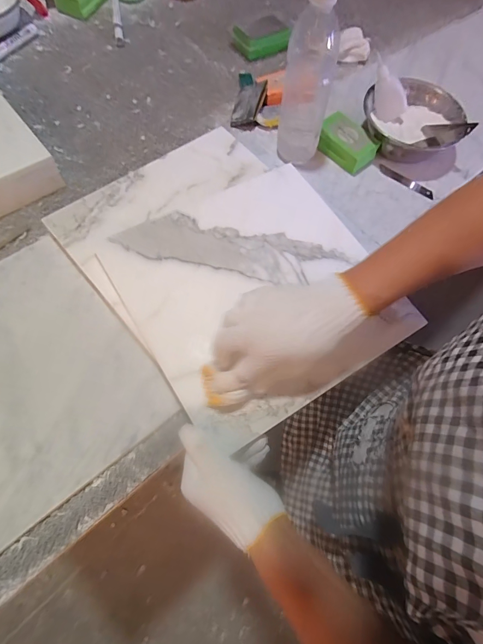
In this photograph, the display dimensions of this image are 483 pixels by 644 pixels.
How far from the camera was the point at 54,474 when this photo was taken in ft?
1.098

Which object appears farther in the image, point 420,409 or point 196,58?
point 196,58

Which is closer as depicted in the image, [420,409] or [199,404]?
[420,409]

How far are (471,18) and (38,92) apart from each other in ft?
2.947

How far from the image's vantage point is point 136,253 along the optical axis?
41.9 cm

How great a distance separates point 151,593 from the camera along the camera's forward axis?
89.6cm

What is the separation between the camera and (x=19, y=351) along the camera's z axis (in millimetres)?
398

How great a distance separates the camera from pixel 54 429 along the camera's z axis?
1.168 ft

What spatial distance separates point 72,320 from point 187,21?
0.675 m

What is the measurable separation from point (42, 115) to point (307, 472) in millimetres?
718

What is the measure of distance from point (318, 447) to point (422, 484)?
12.74 inches

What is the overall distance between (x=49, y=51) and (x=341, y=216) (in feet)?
2.004

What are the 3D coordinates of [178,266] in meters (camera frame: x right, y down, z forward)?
(-0.074, -0.064, 0.411)

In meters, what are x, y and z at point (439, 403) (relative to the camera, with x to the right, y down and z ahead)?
(0.133, 0.055, 0.202)

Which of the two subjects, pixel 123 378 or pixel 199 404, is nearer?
pixel 199 404

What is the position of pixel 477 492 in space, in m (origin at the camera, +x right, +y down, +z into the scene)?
(0.123, 0.089, 0.152)

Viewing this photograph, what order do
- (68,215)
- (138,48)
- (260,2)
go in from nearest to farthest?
(68,215) → (138,48) → (260,2)

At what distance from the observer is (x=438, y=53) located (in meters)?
0.690

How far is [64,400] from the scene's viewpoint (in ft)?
1.225

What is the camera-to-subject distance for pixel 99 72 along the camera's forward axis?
2.084 feet

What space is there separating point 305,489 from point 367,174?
505 mm

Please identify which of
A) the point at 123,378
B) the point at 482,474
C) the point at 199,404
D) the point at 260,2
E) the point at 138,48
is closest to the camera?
the point at 482,474

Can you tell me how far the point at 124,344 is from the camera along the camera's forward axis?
40.7 centimetres
